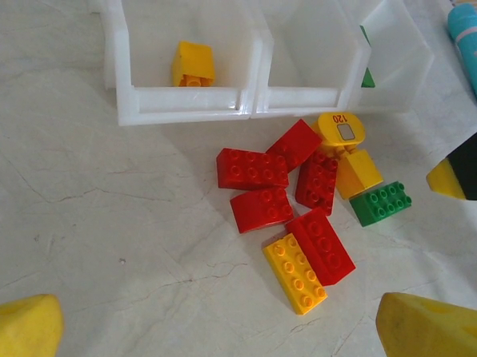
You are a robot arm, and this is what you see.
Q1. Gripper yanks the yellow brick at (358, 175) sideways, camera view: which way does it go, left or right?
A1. Left

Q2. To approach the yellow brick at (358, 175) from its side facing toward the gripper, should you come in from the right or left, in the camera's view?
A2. Left

